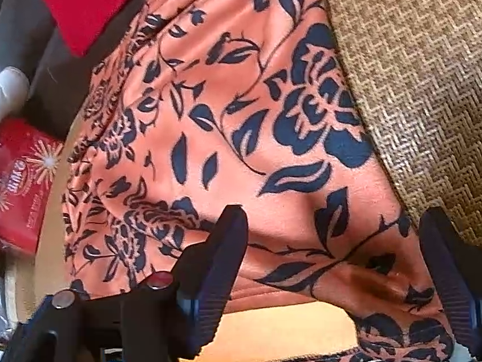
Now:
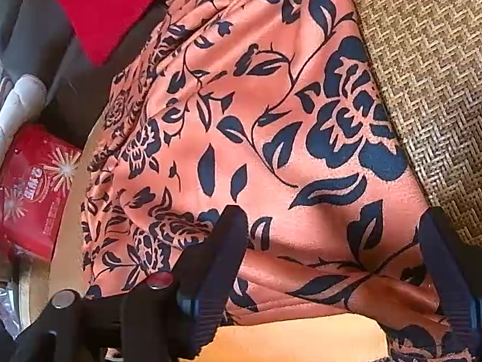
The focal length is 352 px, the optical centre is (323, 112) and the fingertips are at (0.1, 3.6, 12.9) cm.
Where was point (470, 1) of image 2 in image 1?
out of view
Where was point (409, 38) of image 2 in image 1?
[376, 25]
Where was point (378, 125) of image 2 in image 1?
[343, 112]
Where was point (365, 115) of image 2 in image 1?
[330, 101]
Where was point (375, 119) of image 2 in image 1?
[340, 105]
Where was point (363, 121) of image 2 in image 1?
[328, 108]
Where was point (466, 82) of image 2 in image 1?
[433, 69]
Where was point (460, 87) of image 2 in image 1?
[426, 74]
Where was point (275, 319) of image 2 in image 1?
[248, 307]
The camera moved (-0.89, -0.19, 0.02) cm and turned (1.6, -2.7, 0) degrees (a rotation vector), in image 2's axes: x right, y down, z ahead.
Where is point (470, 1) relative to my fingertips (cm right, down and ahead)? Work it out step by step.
Match in image 1: out of view, so can't triangulate
Depth by eye ≈ 16.6 cm
Right of the camera ≈ 7.7 cm
Down from the camera ≈ -5.8 cm
From the fingertips = (right, down, depth) − fingertips = (7.7, -5.8, 16.6) − (0.1, 3.6, 12.9) = (7.6, -9.4, 3.7) cm
Between the fingers? no
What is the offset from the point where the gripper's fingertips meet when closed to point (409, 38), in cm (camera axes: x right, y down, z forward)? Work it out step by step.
Match in image 1: (376, 25)
Lens distortion: too large to triangulate
Depth by eye ≈ 18.4 cm
Right of the camera ≈ 4.6 cm
Down from the camera ≈ -4.0 cm
From the fingertips = (right, down, depth) − fingertips = (4.6, -4.0, 18.4) − (0.1, 3.6, 12.9) = (4.5, -7.6, 5.5) cm
Between the fingers? no
